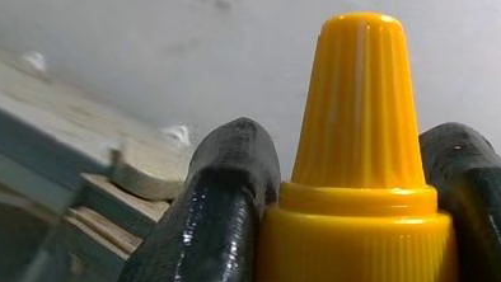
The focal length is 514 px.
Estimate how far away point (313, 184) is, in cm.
7.1
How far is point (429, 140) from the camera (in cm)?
9.2
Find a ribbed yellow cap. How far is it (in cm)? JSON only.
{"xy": [356, 236], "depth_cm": 6.4}
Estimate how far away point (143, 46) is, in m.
0.824
